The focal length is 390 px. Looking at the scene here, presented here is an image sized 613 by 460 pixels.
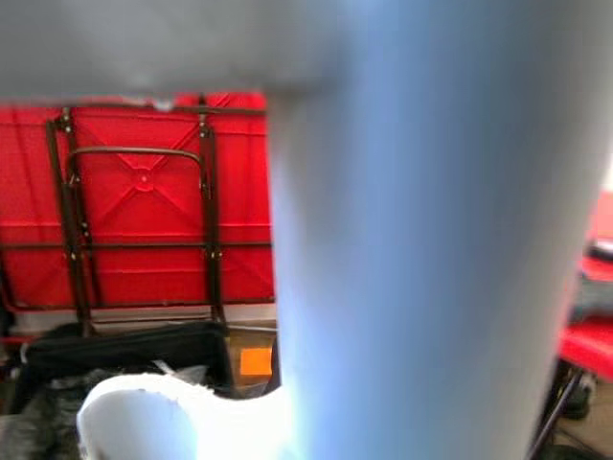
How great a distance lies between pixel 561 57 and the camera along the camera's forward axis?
3.79 inches

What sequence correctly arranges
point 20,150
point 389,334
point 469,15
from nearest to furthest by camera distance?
point 469,15
point 389,334
point 20,150

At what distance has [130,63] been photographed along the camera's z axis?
102mm

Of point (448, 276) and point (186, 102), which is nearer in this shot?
point (448, 276)

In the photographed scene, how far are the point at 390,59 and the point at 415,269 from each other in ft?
0.192

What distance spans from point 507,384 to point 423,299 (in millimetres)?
49

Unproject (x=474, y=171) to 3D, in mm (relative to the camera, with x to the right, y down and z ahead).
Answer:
(46, -15, 105)

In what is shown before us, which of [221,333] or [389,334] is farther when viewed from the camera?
[221,333]

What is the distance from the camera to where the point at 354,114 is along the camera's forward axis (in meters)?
0.107

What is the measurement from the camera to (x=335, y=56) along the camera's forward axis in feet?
0.340

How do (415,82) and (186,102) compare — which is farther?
(186,102)

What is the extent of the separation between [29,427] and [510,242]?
97.4 cm

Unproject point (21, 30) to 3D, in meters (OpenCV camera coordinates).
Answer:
(-0.069, -0.047, 0.095)

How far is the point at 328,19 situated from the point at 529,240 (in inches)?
3.33

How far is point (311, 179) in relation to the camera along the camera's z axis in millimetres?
121

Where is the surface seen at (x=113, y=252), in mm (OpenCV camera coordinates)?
(-534, 73, 1084)

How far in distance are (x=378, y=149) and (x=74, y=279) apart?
1139mm

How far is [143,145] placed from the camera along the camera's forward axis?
990 millimetres

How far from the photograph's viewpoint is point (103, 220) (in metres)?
1.045

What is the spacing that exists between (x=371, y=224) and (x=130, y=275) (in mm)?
1142

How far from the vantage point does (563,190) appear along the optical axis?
111 millimetres

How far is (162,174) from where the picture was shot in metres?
1.023

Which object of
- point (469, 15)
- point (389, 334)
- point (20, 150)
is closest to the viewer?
point (469, 15)
